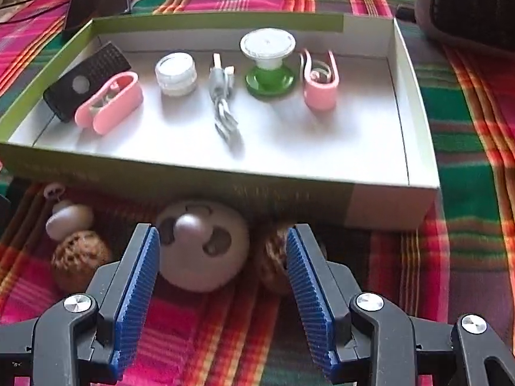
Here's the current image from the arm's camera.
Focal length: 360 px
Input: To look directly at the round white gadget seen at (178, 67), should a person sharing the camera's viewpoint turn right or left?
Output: Left
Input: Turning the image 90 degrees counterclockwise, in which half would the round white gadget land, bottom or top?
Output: Bottom
